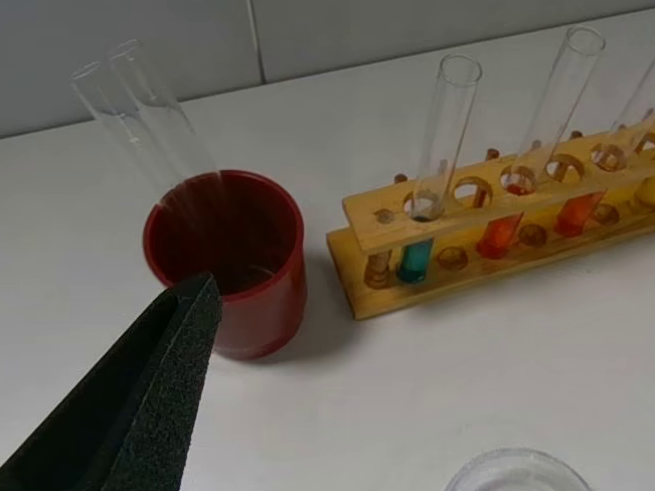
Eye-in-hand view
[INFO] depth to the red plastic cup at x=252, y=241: 39.5 centimetres
